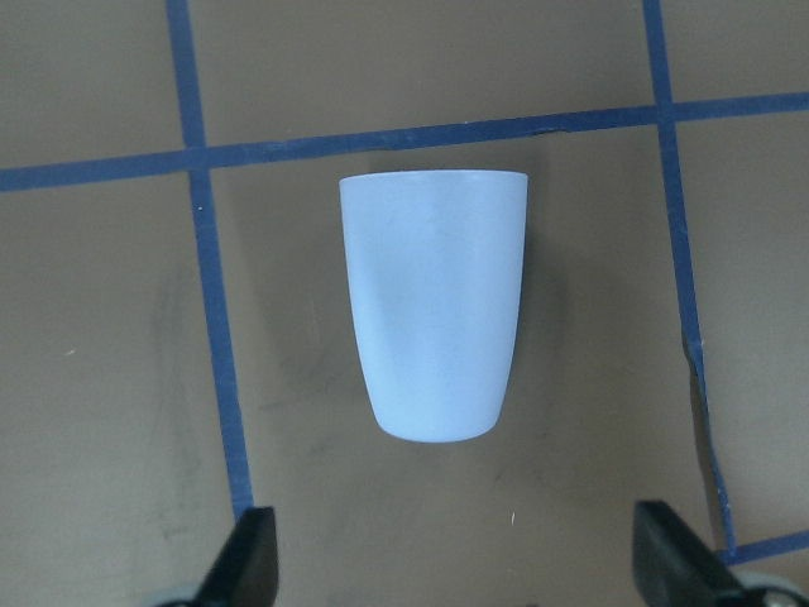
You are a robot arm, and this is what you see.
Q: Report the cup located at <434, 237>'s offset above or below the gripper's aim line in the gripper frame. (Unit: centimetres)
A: up 7.7
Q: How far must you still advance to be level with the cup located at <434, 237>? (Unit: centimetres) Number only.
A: 6.2
